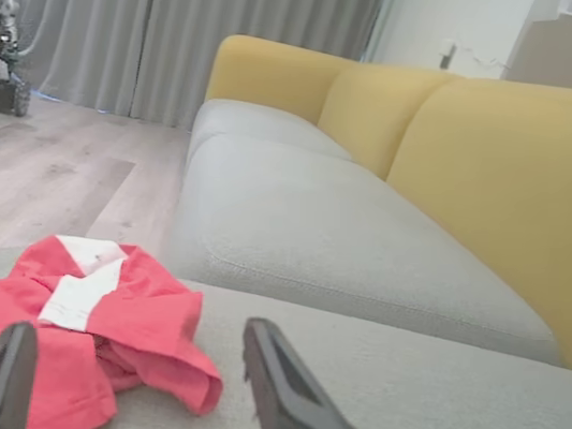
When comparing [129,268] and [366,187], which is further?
[366,187]

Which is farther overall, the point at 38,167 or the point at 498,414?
the point at 38,167

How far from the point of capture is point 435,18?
2.80 m

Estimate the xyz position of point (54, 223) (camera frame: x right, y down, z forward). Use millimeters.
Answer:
(-690, 16, 1505)

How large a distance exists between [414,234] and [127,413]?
2.652ft

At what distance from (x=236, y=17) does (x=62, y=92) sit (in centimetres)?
130.7

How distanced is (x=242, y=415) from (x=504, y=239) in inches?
35.53

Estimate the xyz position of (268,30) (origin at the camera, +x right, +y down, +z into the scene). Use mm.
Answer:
(-134, -1212, 3779)

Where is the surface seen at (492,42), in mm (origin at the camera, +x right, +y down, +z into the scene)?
(699, -596, 2201)

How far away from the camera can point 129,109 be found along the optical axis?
3794mm

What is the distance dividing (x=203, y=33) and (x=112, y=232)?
249.3 cm

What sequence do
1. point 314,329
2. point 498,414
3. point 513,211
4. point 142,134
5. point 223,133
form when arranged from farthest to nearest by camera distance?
point 142,134
point 223,133
point 513,211
point 314,329
point 498,414

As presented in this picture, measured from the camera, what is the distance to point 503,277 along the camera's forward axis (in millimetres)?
1090

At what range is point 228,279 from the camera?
2.396ft

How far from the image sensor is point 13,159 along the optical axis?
6.610 ft

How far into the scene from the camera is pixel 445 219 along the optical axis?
1381 mm

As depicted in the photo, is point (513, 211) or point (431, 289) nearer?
point (431, 289)

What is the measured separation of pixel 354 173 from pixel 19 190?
3.573 feet

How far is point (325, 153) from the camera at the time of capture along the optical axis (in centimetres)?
185.7

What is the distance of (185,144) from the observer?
3318mm

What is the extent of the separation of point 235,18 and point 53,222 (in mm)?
2594

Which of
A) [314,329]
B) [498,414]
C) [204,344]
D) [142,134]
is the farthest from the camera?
[142,134]

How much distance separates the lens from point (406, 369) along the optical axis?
48.2 cm
